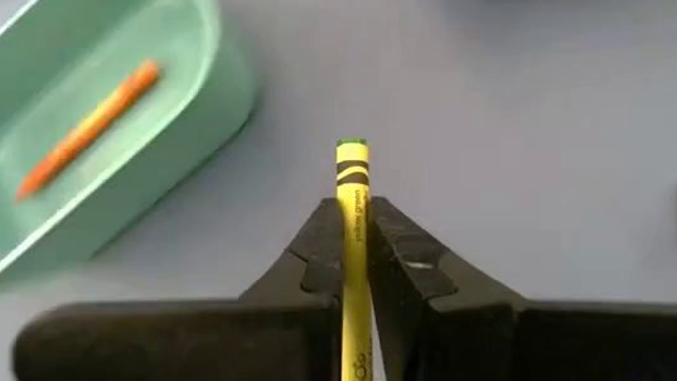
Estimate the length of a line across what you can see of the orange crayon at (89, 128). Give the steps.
Real span: about 9.6 cm
Endpoints: (16, 198), (158, 64)
Apparent span = sqrt((158 - 16)^2 + (198 - 64)^2) = 195 px
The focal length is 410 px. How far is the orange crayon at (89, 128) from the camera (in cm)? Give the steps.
Depth = focal length * real span / apparent span = 410 * 9.6 / 195 = 20.2 cm
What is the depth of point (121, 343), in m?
0.035
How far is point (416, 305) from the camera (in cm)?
6.4
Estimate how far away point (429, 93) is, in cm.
16.5
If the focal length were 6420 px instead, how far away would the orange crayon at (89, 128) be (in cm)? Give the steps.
Depth = focal length * real span / apparent span = 6420 * 9.6 / 195 = 316.1 cm
